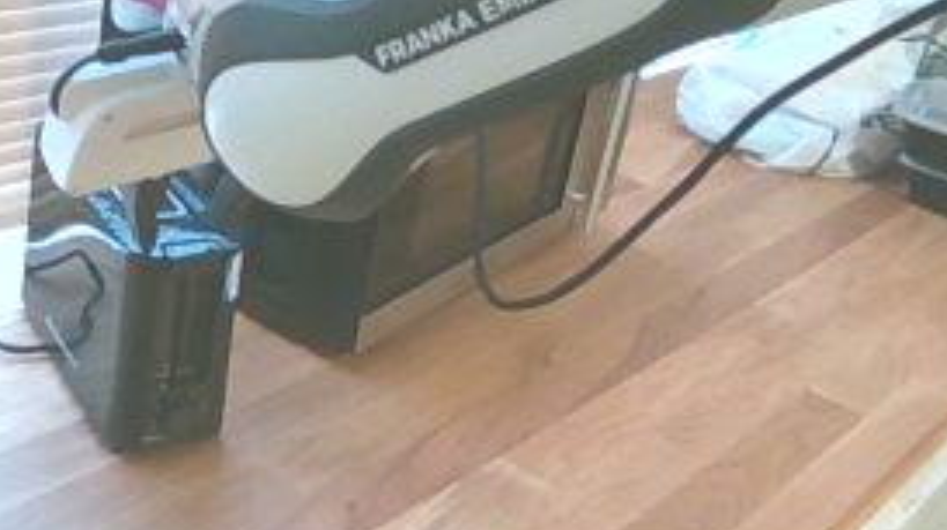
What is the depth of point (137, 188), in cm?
75.6
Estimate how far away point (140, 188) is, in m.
0.758
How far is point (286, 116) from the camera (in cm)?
52.6
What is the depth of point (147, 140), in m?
0.710
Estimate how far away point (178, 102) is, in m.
0.695
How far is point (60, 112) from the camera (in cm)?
68.1
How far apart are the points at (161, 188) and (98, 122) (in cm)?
9.8
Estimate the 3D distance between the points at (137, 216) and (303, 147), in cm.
27.0
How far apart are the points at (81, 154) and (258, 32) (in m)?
0.192
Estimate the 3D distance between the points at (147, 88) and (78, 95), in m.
0.034
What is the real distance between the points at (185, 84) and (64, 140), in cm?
6.6
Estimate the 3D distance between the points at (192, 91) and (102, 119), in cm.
4.8
